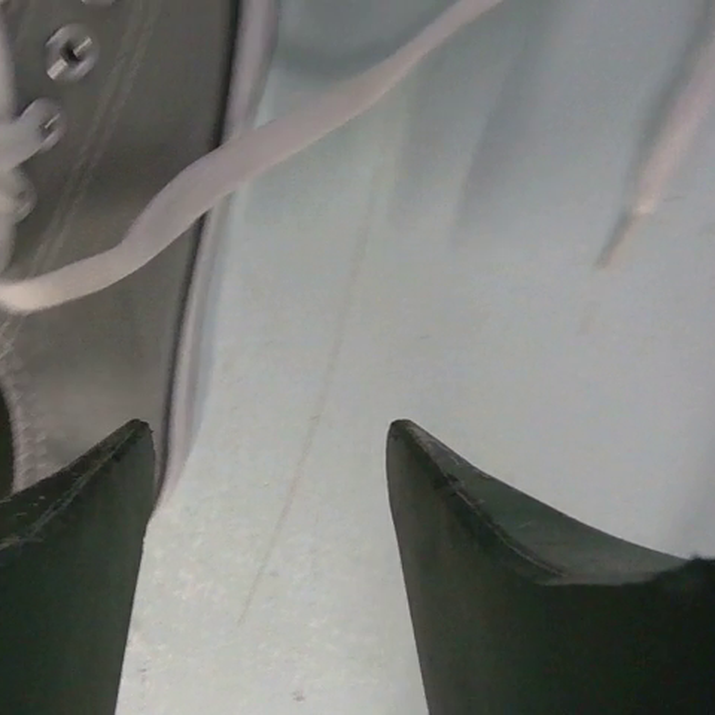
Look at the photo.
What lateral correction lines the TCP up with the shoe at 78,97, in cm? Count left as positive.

+4.0

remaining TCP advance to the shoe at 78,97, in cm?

4.7

